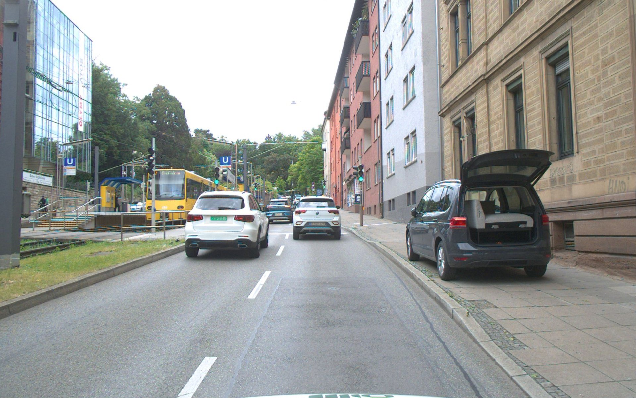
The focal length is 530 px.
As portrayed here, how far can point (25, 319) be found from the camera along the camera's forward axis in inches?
267

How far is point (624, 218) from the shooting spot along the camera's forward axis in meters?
8.75

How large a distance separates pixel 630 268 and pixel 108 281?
8.94 m

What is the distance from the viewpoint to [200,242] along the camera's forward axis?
12.3 m

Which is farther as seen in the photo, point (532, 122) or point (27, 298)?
point (532, 122)

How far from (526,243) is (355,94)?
3803 centimetres

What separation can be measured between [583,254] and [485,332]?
519 centimetres

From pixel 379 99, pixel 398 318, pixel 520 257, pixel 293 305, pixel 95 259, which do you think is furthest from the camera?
pixel 379 99

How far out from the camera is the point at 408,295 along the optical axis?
28.8 feet

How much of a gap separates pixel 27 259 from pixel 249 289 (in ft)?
22.6

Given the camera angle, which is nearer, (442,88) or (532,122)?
(532,122)

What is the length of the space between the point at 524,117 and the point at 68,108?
51.8 m

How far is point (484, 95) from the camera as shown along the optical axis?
15.2 meters

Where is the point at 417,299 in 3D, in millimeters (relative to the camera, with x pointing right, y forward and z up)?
(1454, 8255, -1524)

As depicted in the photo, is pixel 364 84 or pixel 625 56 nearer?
pixel 625 56

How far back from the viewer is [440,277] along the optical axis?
948 cm

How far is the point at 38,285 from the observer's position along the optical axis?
8290mm

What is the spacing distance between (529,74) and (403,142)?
1407cm

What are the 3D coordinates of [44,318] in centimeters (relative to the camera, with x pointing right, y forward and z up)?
(-356, 684, -150)

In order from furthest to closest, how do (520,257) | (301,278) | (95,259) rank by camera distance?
1. (95,259)
2. (301,278)
3. (520,257)

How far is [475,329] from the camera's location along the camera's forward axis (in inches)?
245

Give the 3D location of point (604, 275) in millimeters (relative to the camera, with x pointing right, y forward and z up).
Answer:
(4747, 9023, -1283)

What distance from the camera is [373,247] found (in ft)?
55.8
